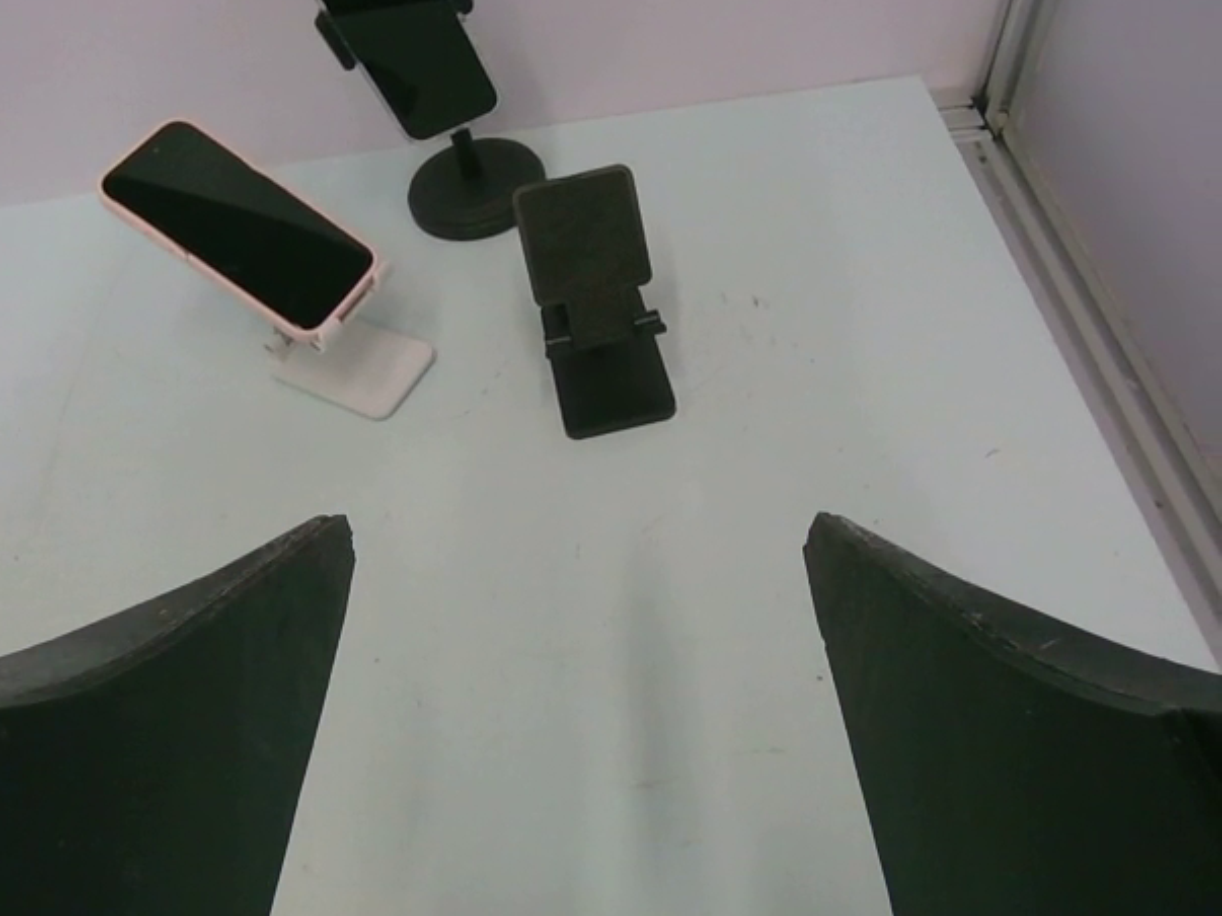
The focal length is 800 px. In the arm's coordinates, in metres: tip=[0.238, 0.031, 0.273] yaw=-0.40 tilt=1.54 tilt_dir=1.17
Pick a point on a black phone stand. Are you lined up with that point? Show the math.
Black phone stand: pixel (580, 223)
Where the gripper would land if lowered vertically: (672, 830)
Offset right in the image ≈ -0.021 m
Offset up in the image ≈ 0.284 m
Image right, in the arm's axes = (cos(yaw), sin(yaw)) = (cos(-0.40), sin(-0.40)) = (0.921, -0.389)
Image up, in the arm's axes = (-sin(yaw), cos(yaw)) = (0.389, 0.921)
Move = offset right × image right + offset up × image up = -0.021 × (0.921, -0.389) + 0.284 × (0.389, 0.921) = (0.091, 0.270) m
New position = tip + move = (0.238, 0.031) + (0.091, 0.270) = (0.329, 0.301) m
Distance to move = √(0.091² + 0.270²) = 0.285 m
Lined up (within 0.02 m)? 0.285 ≥ 0.02, so no
